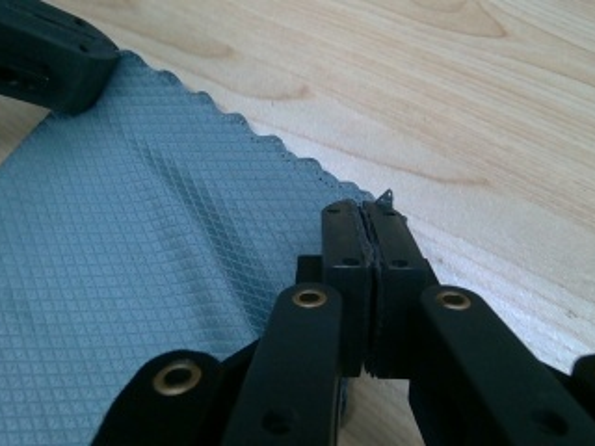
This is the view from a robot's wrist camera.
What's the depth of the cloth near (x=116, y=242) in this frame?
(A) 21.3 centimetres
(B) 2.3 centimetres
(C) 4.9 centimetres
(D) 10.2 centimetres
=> D
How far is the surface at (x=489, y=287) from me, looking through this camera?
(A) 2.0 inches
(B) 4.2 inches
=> B
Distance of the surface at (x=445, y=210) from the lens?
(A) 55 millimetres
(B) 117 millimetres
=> B
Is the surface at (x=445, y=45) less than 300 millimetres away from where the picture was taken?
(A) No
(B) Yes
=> B
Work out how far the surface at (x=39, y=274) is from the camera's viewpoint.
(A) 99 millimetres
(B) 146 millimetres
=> A
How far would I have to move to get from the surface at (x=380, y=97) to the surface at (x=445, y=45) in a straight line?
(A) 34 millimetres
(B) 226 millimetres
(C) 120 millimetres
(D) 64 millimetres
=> A
